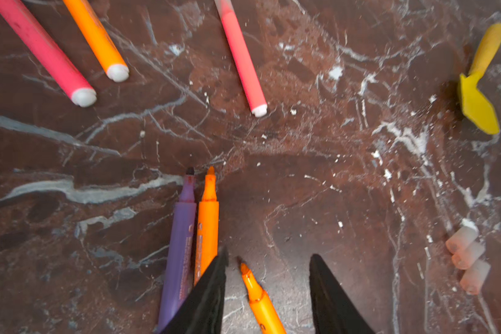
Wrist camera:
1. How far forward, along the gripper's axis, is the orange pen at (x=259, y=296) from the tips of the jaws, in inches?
1.3 inches
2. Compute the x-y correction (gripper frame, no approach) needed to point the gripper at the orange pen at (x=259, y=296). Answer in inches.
left by 0.2 inches / down by 3.1 inches
